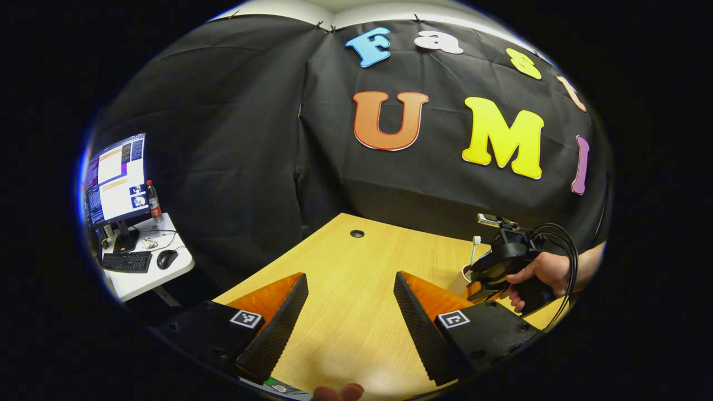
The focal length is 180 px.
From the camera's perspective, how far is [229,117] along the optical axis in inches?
16.59

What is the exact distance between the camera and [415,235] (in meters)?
0.625

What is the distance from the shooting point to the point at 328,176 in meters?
0.721

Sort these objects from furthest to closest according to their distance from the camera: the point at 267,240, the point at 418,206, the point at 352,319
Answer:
the point at 267,240 > the point at 418,206 > the point at 352,319

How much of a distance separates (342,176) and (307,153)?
0.617 ft

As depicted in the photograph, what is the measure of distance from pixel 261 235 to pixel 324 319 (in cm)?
54.2

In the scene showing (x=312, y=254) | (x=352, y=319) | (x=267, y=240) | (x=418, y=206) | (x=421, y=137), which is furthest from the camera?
(x=267, y=240)

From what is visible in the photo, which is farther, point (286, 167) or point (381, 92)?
point (286, 167)

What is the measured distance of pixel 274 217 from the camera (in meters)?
0.711

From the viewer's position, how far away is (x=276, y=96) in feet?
1.658

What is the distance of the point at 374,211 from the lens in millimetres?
697

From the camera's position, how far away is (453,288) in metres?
0.361

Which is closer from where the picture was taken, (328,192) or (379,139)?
(379,139)

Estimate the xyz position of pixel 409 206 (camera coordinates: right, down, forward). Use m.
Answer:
(0.195, -0.002, 0.640)

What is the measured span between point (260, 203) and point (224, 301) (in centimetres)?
47.6

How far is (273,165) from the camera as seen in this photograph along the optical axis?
2.057 ft

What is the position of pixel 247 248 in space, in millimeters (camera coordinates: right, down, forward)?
(-474, 206, 648)

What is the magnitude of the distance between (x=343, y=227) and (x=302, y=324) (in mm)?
417

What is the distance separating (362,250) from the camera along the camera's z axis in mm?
520

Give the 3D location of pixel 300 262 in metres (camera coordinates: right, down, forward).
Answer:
(-0.149, 0.167, 0.438)

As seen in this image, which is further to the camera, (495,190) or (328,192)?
(328,192)

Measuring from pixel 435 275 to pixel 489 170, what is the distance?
0.445 m

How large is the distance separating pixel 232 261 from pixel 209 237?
168mm
